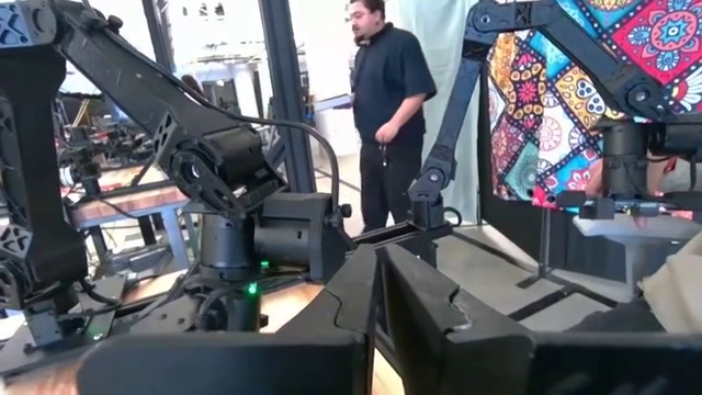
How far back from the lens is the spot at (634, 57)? 57.7 in
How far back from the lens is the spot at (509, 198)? 87.3 in
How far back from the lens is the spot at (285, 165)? 21.3 in
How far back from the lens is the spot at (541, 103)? 70.9 in
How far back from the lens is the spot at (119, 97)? 12.9 in
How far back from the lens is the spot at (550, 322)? 65.6 in
